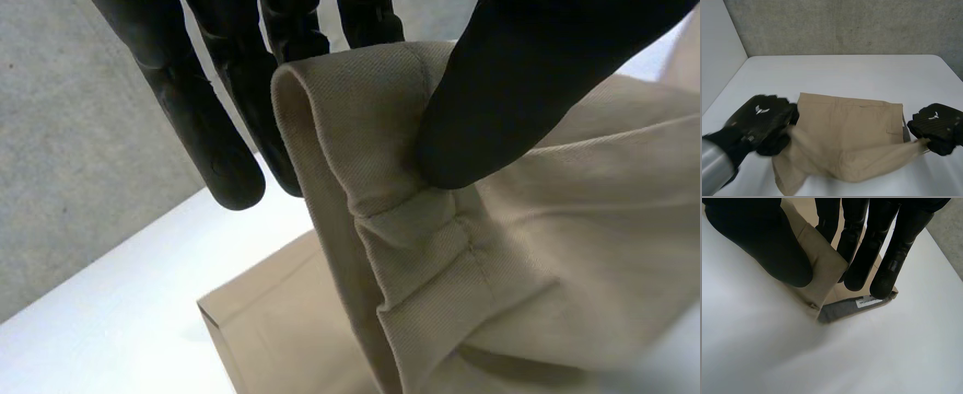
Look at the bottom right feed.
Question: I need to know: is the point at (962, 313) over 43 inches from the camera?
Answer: No

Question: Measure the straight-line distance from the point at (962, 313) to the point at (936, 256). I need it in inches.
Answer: 9.2

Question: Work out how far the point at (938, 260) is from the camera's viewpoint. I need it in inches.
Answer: 24.5

